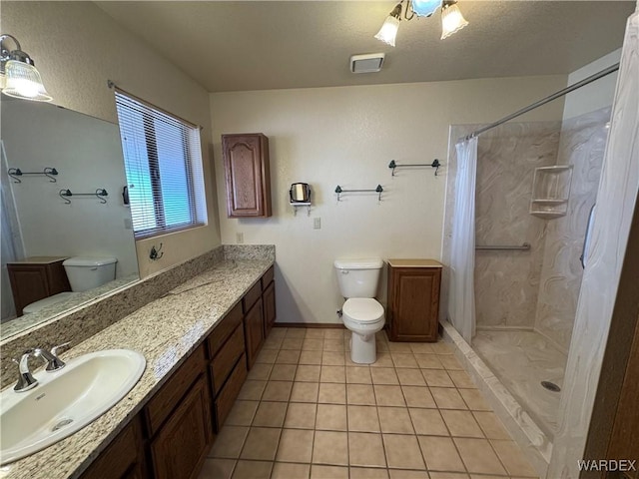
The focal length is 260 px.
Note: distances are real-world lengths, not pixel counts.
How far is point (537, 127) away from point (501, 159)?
0.38m

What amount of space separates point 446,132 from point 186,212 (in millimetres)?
2481

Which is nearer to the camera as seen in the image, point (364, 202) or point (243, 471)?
point (243, 471)

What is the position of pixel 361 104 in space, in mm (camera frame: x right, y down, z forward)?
(396, -1262, 2391)

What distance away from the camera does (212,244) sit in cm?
253

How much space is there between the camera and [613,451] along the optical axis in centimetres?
59

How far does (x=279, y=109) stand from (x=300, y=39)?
2.75 feet

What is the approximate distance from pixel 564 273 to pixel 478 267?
65 centimetres

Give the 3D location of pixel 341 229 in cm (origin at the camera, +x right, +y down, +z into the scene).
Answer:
(23, -11, 260)

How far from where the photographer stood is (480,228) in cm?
248

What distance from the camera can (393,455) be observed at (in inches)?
56.1

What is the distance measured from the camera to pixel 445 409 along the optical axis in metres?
1.72

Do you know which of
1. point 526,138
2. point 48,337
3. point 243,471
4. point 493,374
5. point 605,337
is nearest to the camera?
point 605,337

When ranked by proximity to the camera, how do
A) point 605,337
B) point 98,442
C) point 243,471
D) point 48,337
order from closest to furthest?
point 98,442 → point 605,337 → point 48,337 → point 243,471

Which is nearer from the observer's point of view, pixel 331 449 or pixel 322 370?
pixel 331 449

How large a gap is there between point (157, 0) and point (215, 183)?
1454mm

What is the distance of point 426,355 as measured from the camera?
90.4 inches

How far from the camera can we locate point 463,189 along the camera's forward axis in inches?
89.9

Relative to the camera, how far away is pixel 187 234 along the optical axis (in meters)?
2.14

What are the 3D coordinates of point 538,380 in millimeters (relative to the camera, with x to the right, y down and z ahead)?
(1644, 1060, 1922)

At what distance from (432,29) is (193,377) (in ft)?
7.75

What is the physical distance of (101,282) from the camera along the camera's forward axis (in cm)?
135

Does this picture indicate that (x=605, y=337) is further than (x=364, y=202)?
No
